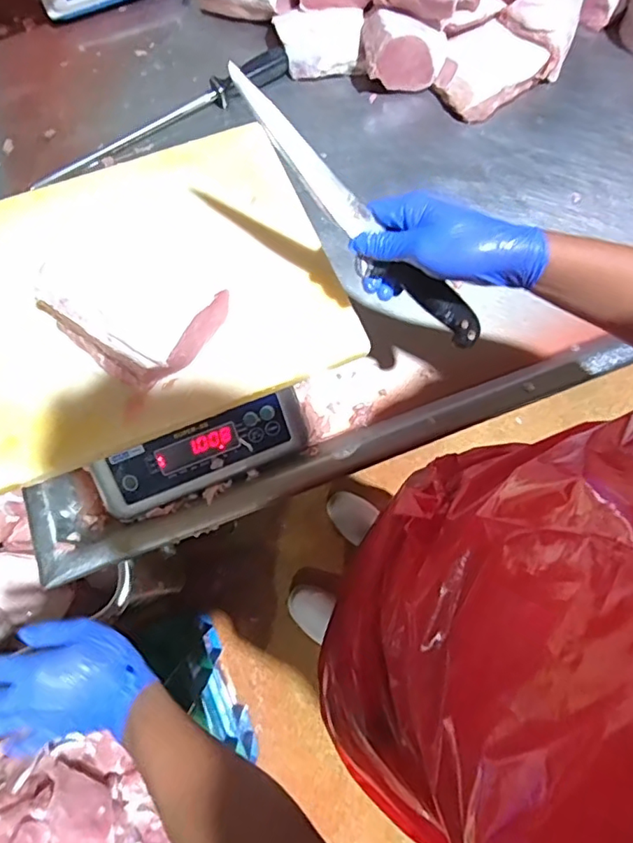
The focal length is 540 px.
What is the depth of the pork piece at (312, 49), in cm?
80.0
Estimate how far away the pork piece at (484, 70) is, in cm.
80.0
